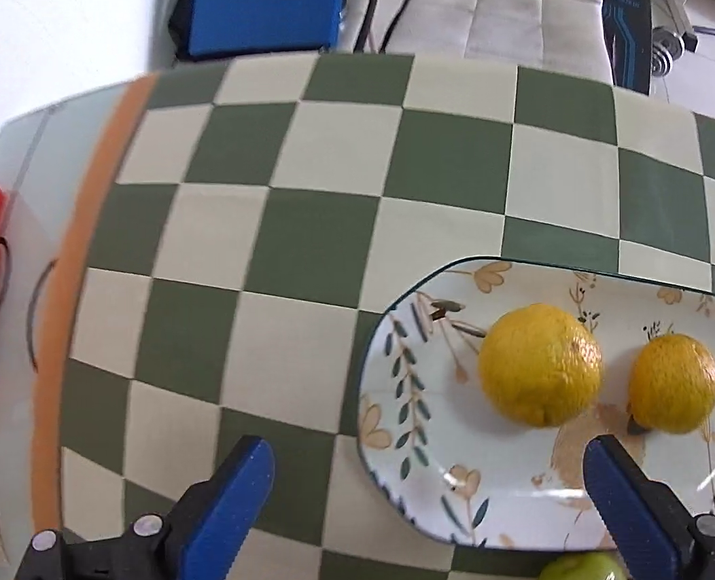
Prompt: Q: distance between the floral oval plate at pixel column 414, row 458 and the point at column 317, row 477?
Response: 62 millimetres.

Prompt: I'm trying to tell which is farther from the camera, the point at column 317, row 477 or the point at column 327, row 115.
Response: The point at column 327, row 115.

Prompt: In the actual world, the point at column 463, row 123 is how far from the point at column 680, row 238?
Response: 173 millimetres.

